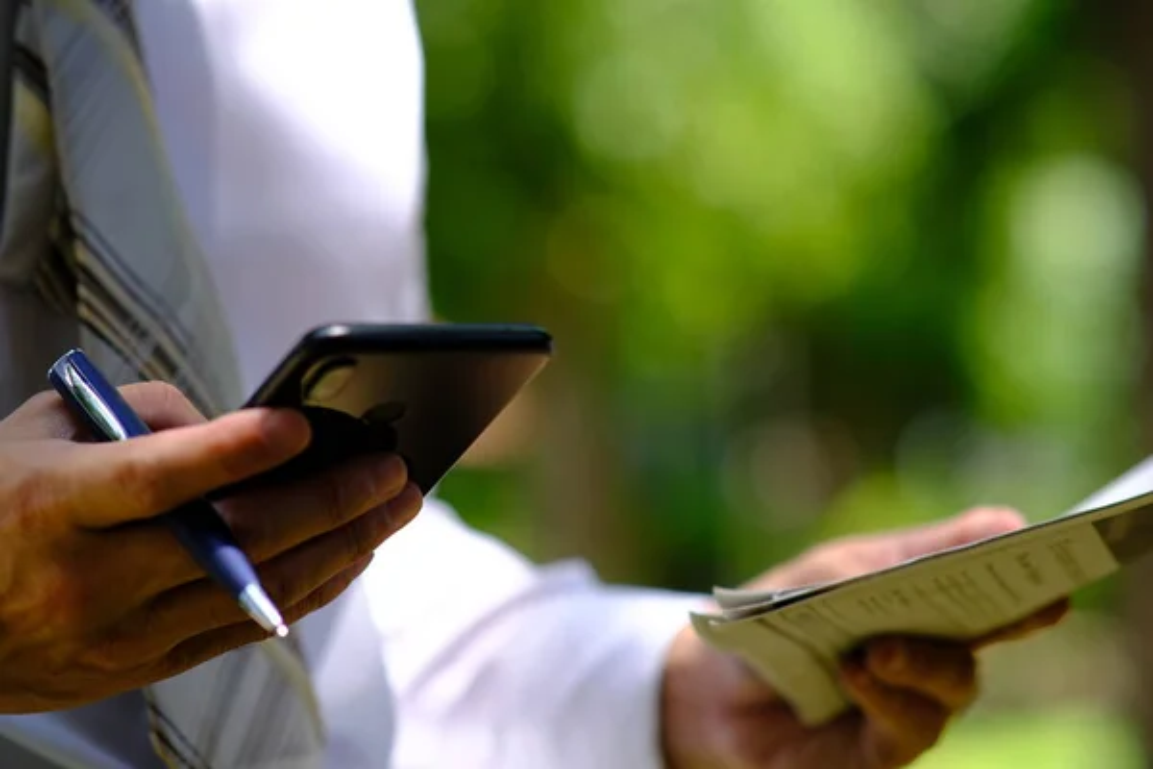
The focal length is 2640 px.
Q1. What's the straight distance from the paper page at column 925, row 604 over to the blue pen at column 179, row 520 in cm?
A1. 52.0

Q2. Assess if the pen clip is at a larger distance from the camera than the paper page. (yes/no)
A2. No

Q3. Report the depth difference of the spot at column 419, row 546 with respect to the spot at column 343, row 464. In cm, please.
A3. 60.4

Q4. the depth at the blue pen in cm?
A4. 94.1

Q5. Depth reading at the black smartphone at column 404, row 389 in cm?
A5. 98.7

Q6. Any idea how far the black smartphone at column 404, row 389 is from the pen clip at column 95, row 398 in cm?
A6. 11.4

Q7. The spot at column 110, row 235 closer than 51 centimeters to the lens? (yes/no)
A7. No

Q8. If I'm looking through this camera, how far away is the spot at column 18, row 372 in cm?
A8. 127.7

